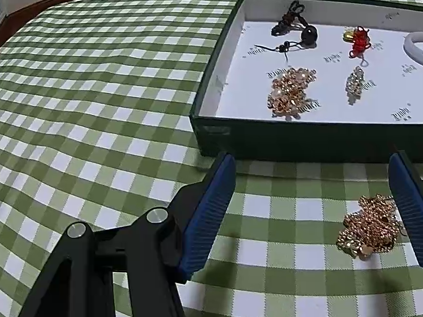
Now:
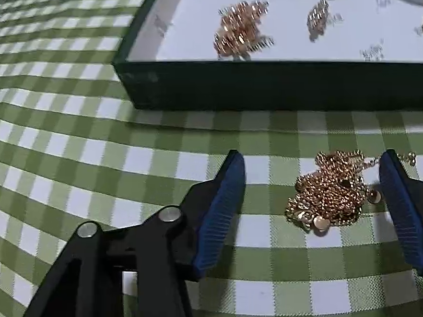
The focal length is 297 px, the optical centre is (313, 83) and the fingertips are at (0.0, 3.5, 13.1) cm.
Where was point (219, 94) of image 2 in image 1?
[281, 148]
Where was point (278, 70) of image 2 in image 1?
[327, 130]
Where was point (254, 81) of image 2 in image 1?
[312, 139]
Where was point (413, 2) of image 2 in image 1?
out of view
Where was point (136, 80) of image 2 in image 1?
[211, 132]
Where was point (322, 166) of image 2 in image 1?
[364, 207]
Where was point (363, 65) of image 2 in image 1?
[395, 126]
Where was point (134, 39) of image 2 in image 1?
[203, 96]
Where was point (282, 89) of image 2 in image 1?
[333, 146]
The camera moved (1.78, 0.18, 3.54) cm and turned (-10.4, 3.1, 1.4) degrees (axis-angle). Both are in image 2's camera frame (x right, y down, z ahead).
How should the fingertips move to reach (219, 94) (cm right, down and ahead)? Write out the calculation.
Same point in image 1: (281, 148)
Lens distortion: small
With the camera's turn undone = (281, 148) rotated by (10.4, -3.1, -1.4) degrees = (266, 94)
Disparity in x = 266 - 219 = 47 px
Pixels from centre = 266 - 313 = -47 px
Depth = (focal length × move right - pixels from centre × move ahead) / disparity = (297 × 1.78 - (-47) × 3.54) / 47 = (528.66 - (-166.38)) / 47 = 695.04 / 47 = 14.8 cm
Right of the camera = (x - centre x) × depth / focal length = (219 - 313) × 14.8 / 297 = -4.7 cm
Down from the camera = (y - centre y) × depth / focal length = (94 - 83) × 14.8 / 297 = 0.5 cm
From the fingertips = (right, down, depth) - fingertips = (-4.7, 0.5, 14.8) - (0.0, 3.5, 13.1) = (-4.7, -3.0, 1.7) cm
Is that point where the fingertips would close? no
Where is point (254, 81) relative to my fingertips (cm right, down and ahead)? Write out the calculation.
Same point in image 1: (312, 139)
Lens distortion: small
With the camera's turn undone = (312, 139) rotated by (10.4, -3.1, -1.4) degrees = (297, 85)
Disparity in x = 297 - 254 = 43 px
Pixels from centre = 297 - 313 = -16 px
Depth = (focal length × move right - pixels from centre × move ahead) / disparity = (297 × 1.78 - (-16) × 3.54) / 43 = (528.66 - (-56.64)) / 43 = 585.3 / 43 = 13.6 cm
Right of the camera = (x - centre x) × depth / focal length = (254 - 313) × 13.6 / 297 = -2.7 cm
Down from the camera = (y - centre y) × depth / focal length = (81 - 83) × 13.6 / 297 = -0.1 cm
From the fingertips = (right, down, depth) - fingertips = (-2.7, -0.1, 13.6) - (0.0, 3.5, 13.1) = (-2.7, -3.6, 0.5) cm
Is that point where the fingertips would close? no
